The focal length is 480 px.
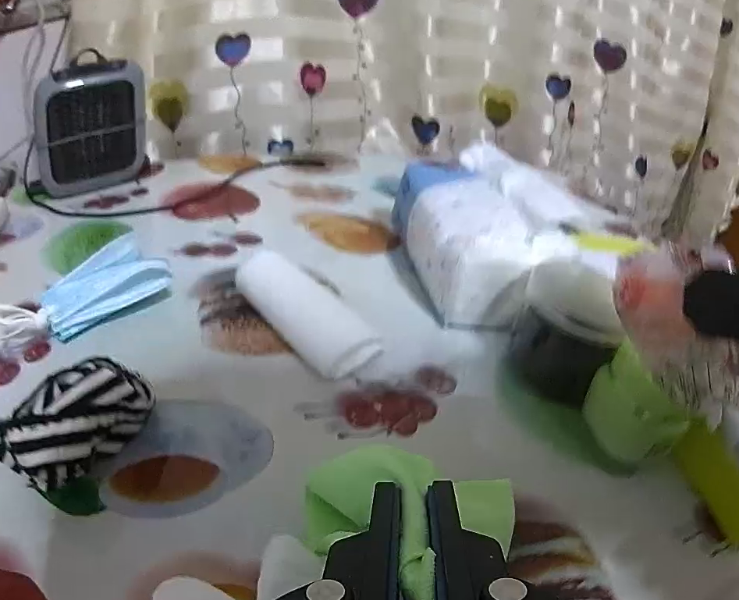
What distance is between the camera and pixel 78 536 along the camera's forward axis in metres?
0.155

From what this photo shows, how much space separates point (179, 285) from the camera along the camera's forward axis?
307 millimetres

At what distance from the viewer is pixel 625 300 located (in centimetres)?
12.6

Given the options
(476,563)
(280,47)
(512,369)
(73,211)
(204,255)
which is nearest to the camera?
(476,563)

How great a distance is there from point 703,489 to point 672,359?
15.8cm

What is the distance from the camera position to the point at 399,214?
1.246ft

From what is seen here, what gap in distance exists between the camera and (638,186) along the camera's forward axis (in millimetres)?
868

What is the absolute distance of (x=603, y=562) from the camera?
0.172 m

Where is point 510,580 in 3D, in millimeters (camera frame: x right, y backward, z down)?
(25, -72, 49)

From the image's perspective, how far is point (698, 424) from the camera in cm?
21.0

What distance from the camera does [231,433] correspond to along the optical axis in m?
0.213

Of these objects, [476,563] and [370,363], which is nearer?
[476,563]

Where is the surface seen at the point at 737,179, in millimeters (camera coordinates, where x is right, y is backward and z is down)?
(776, -795, -296)

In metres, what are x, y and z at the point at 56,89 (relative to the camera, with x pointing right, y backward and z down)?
(-0.296, -0.354, -0.210)

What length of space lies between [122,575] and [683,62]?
3.555 ft

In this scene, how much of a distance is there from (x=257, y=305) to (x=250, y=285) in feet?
0.044

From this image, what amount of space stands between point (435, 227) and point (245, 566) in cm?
22.6

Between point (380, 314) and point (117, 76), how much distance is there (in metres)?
0.352

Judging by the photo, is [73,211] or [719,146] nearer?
[73,211]

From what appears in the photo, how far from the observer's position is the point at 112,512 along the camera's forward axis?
0.551 ft

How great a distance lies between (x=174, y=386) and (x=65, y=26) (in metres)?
0.553

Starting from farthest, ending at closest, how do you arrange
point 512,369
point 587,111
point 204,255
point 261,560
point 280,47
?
point 587,111, point 280,47, point 204,255, point 512,369, point 261,560
